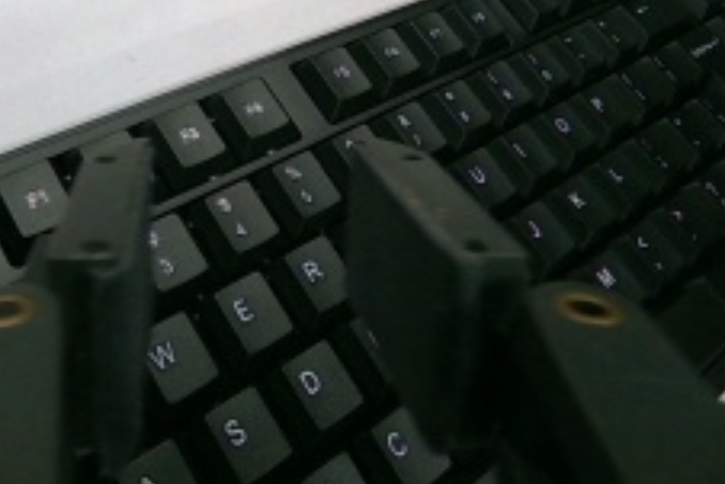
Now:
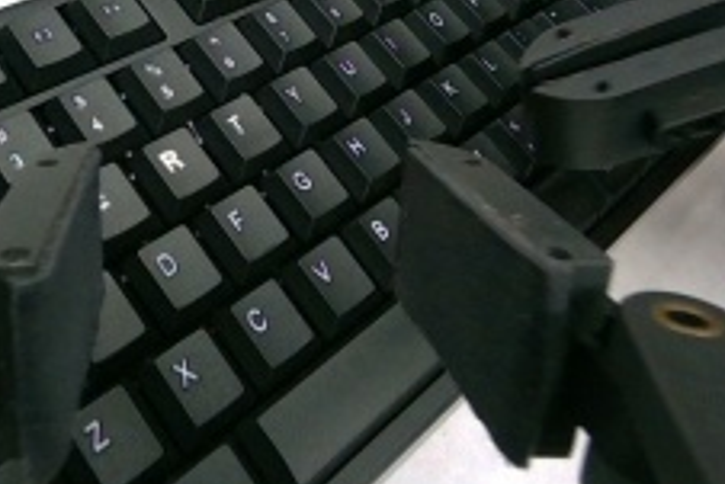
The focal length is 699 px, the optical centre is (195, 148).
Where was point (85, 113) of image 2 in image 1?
[229, 218]
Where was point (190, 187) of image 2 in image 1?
[331, 300]
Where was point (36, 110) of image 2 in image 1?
[182, 211]
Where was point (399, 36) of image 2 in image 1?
[526, 142]
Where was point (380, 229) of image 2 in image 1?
hidden
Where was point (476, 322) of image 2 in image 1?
on the gripper
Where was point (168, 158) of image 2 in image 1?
[309, 268]
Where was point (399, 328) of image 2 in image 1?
hidden
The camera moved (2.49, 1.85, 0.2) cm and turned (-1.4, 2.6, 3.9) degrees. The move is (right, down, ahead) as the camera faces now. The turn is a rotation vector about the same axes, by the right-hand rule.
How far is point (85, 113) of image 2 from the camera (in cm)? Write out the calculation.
In image 1: (229, 218)
Lens distortion: small
Without the rotation = (229, 218) rotated by (1.4, -2.6, -3.9) degrees = (201, 199)
Disparity in x = 201 - 85 = 116 px
Pixels from centre = 201 - 195 = 6 px
Depth = (focal length × move right - pixels from centre × move ahead) / disparity = (699 × 2.49 - 6 × 0.2) / 116 = (1740.51 - 1.2) / 116 = 1739.31 / 116 = 15.0 cm
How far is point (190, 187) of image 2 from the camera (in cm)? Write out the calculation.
In image 1: (331, 300)
Lens distortion: small
Without the rotation = (331, 300) rotated by (1.4, -2.6, -3.9) degrees = (307, 273)
Disparity in x = 307 - 190 = 117 px
Pixels from centre = 307 - 195 = 112 px
Depth = (focal length × move right - pixels from centre × move ahead) / disparity = (699 × 2.49 - 112 × 0.2) / 117 = (1740.51 - 22.4) / 117 = 1718.11 / 117 = 14.7 cm
